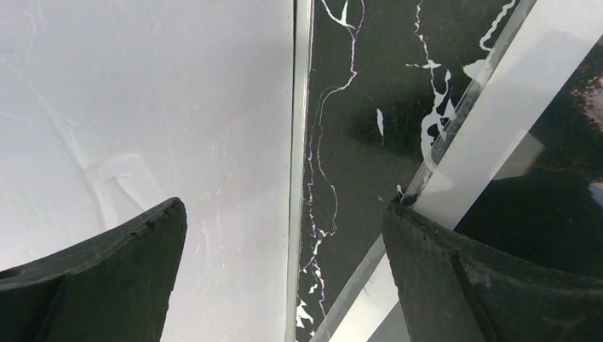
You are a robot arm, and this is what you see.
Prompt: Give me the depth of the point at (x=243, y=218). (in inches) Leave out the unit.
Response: 9.6

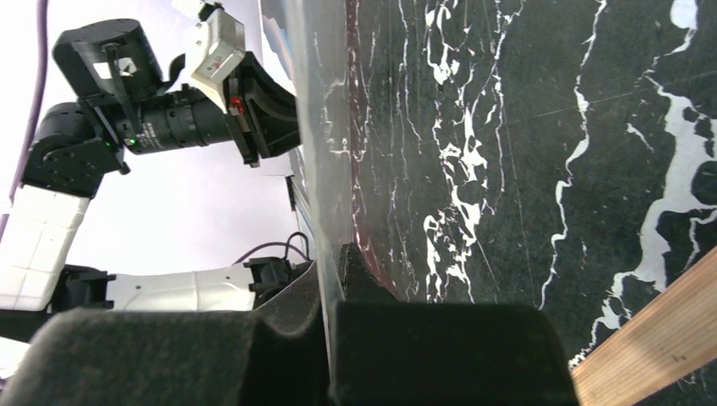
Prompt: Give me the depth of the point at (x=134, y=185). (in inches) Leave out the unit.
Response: 29.9

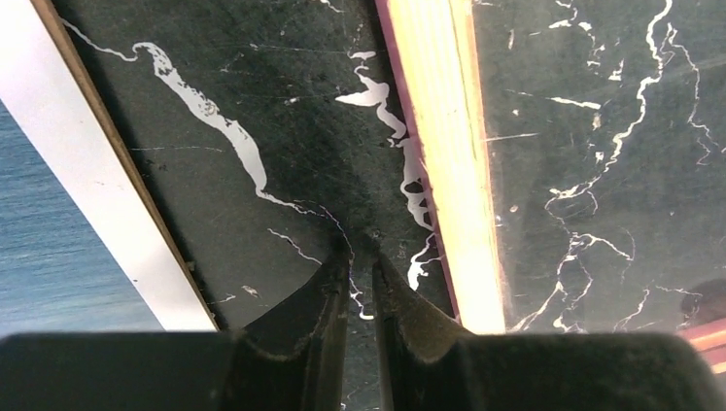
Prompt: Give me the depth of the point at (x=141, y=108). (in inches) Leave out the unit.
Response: 4.0

